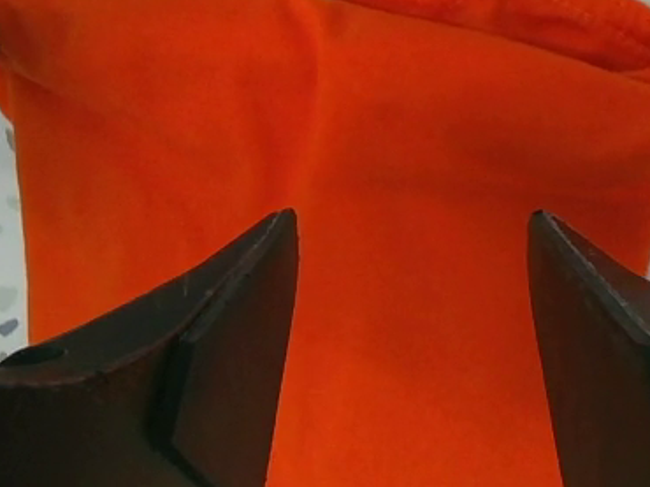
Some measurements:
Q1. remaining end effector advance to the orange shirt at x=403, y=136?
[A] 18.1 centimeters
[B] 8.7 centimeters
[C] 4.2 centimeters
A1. [C] 4.2 centimeters

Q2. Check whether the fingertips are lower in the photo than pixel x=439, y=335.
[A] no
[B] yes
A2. [A] no

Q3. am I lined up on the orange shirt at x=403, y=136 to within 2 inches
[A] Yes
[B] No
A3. [A] Yes

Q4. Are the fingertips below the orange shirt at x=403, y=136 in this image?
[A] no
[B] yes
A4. [B] yes

